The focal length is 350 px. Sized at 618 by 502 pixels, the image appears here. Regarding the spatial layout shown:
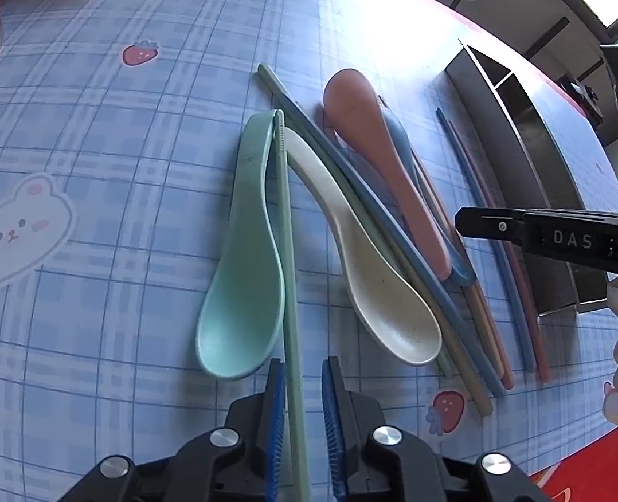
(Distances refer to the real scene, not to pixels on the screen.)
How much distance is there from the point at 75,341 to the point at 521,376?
263mm

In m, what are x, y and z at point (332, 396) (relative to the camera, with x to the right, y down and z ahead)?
(0.007, 0.041, 0.093)

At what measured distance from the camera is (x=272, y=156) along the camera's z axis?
0.17 m

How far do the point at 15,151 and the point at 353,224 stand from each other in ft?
0.61

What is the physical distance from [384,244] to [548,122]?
0.44 metres

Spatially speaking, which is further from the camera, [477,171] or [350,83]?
[477,171]

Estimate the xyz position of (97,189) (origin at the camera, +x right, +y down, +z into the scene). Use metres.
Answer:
(-0.101, -0.032, 0.147)

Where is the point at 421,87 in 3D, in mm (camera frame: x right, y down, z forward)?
(102, -151, 287)

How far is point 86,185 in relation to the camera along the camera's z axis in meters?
0.15

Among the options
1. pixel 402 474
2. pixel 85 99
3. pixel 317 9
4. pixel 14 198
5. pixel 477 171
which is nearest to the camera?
pixel 402 474

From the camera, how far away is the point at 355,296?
0.531ft

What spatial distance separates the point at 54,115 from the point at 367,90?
0.18 m

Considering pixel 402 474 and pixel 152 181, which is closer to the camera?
pixel 402 474

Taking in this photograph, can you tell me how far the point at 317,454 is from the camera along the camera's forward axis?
0.14 metres

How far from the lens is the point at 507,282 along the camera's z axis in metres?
0.23

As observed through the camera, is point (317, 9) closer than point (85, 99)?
No

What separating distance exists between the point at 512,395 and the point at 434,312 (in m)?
0.09

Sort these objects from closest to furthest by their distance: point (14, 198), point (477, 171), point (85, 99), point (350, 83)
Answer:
point (14, 198) → point (85, 99) → point (350, 83) → point (477, 171)

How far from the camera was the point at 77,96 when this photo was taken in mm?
161

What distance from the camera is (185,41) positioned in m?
0.21

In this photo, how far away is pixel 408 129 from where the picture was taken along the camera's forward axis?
0.820ft

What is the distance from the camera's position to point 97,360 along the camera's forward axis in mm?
120
